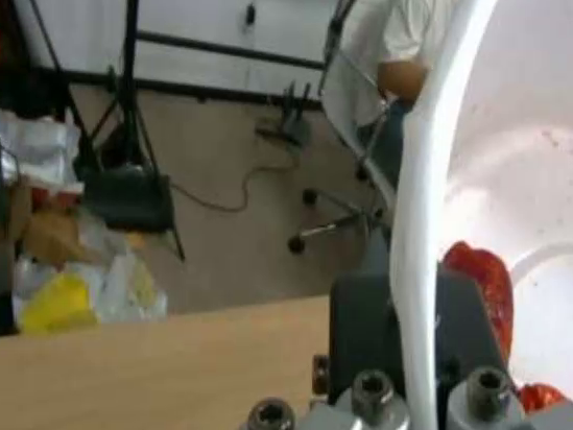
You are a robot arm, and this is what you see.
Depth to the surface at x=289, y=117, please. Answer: 325.8 centimeters
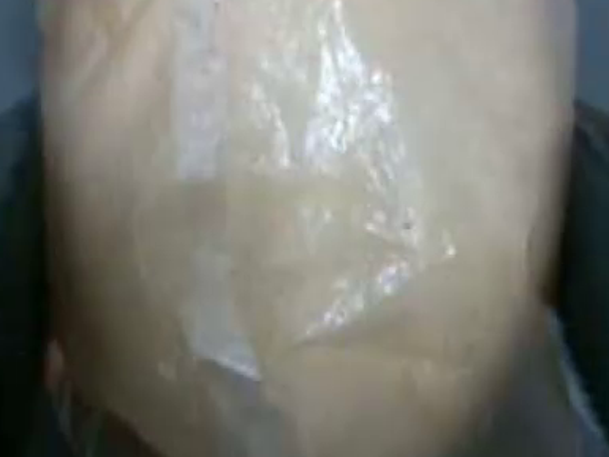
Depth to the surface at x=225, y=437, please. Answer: 8.9 centimeters
